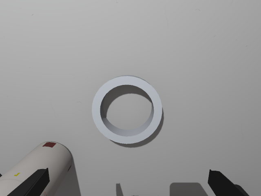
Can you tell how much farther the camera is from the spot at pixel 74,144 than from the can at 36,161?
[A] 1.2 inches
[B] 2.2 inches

[B]

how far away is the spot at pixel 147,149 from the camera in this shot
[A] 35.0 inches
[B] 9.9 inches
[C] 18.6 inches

[B]

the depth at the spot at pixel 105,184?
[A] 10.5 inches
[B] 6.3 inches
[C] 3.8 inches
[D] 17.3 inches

[A]

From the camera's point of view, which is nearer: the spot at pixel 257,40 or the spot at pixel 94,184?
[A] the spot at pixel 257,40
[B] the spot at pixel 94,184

[A]

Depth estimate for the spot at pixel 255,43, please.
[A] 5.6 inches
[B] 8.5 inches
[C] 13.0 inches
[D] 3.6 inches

[B]

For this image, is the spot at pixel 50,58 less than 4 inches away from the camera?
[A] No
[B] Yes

[A]

